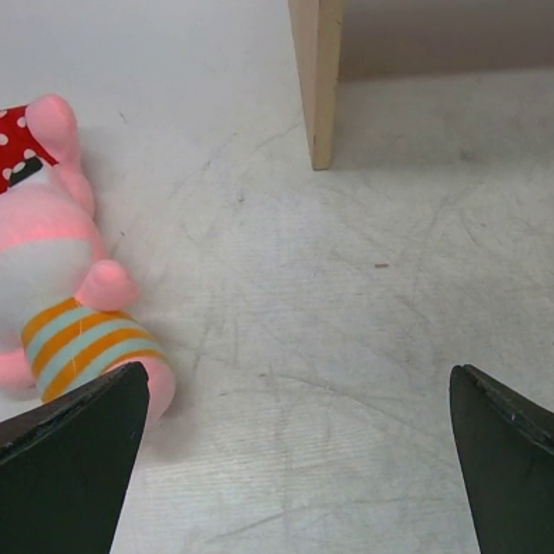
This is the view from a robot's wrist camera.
Which direction in the camera image, left or right, would you advise sending the gripper so it ends up farther from the upper-centre striped doll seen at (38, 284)? Return JSON. -> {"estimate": "right"}
To approach the upper-centre striped doll from its side facing toward the gripper, should you come in from the left or right, in the camera's view? Return JSON. -> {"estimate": "right"}
Is there more horizontal room between the striped outfit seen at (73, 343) and the right edge of the photo than between it and the left edge? Return JSON. -> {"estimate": "yes"}
